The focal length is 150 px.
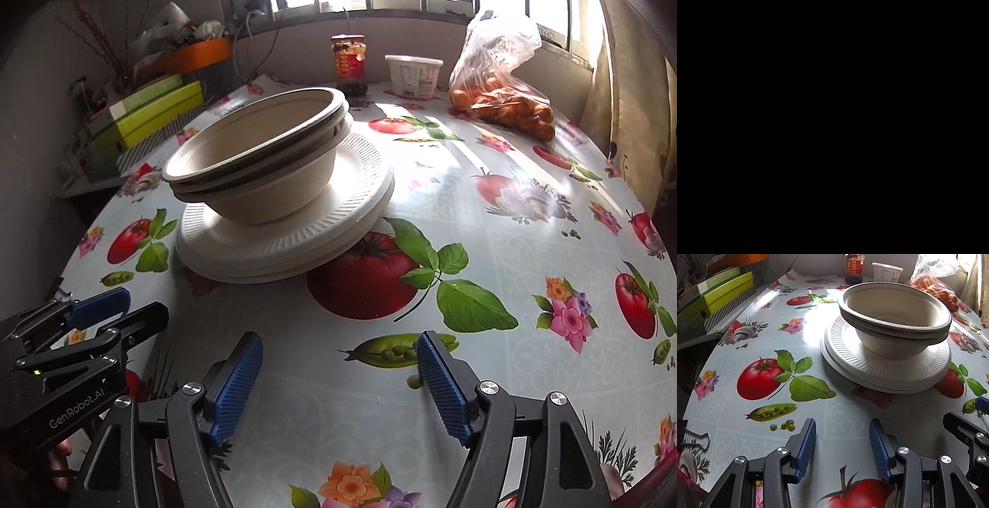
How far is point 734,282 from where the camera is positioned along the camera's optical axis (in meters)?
0.341

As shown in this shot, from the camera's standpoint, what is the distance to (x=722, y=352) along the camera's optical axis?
208 millimetres

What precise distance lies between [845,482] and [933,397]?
0.132 meters

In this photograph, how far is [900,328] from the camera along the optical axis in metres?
0.101

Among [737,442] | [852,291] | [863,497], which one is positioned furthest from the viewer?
[852,291]

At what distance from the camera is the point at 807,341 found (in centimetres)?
21.1

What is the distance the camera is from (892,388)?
135mm

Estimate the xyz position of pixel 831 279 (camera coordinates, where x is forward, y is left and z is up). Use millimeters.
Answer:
(513, 13, 425)

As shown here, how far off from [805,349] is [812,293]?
27.1 centimetres

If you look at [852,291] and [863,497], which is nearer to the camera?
[863,497]

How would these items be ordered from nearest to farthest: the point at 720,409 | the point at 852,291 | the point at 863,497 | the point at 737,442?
the point at 863,497
the point at 737,442
the point at 720,409
the point at 852,291

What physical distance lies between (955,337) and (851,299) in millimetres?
263

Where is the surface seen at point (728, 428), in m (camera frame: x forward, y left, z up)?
(0.127, 0.115, -0.051)

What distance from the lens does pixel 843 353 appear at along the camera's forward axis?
0.164 meters

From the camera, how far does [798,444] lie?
8.6 cm

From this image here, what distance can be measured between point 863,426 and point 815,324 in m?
0.193

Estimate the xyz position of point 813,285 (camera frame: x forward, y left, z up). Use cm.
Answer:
(43.5, 7.1, 32.9)

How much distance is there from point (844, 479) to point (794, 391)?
0.101 meters

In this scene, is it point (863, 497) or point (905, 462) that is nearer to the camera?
point (905, 462)

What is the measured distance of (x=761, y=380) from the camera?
16.8 cm

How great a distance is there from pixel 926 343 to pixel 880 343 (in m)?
0.046

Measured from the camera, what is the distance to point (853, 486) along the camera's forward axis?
0.308ft

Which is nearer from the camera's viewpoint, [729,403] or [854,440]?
[854,440]
